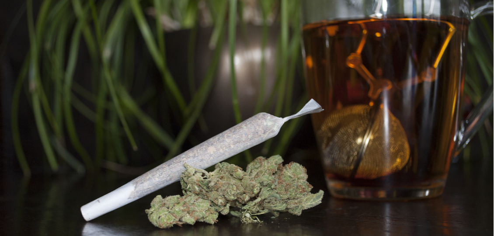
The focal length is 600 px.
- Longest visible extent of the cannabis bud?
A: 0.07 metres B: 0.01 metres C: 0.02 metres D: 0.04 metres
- A
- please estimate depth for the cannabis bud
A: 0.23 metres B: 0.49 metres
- A
